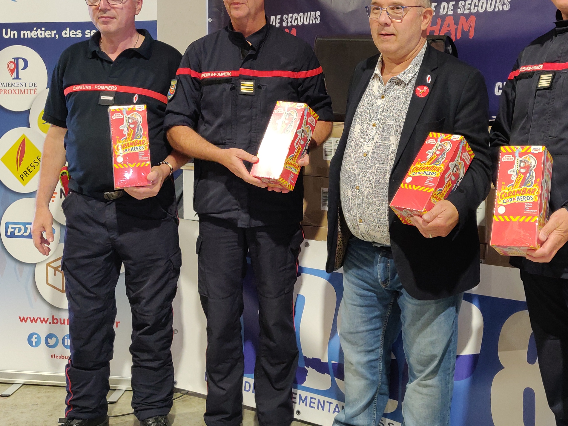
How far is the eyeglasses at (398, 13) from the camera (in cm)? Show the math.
Edge pixels: (370, 5), (424, 7)
Physical size ~ 16.8 cm
Size in the image = sqrt((424 - 370)**2 + (7 - 5)**2) = 54 px
Focal length ~ 720 px
Distance = focal length * physical size / size in the image = 720 * 16.8 / 54 = 224.0 cm
